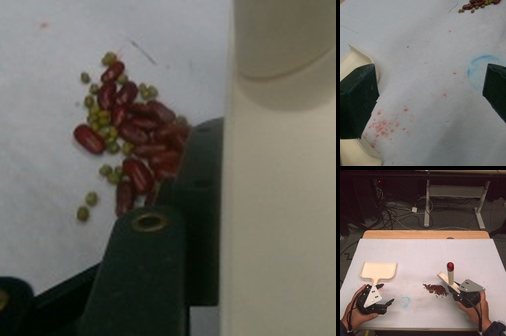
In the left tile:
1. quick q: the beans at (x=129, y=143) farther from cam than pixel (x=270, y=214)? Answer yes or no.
Yes
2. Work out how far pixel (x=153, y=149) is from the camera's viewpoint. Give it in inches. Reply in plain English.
Pixel (x=153, y=149) appears at a camera distance of 7.2 inches.
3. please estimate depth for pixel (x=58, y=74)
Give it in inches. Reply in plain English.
The distance between the lens and pixel (x=58, y=74) is 8.3 inches.
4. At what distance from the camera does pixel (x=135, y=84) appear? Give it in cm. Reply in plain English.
Measured from the camera, pixel (x=135, y=84) is 20.6 centimetres away.
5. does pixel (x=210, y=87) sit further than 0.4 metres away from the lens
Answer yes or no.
No
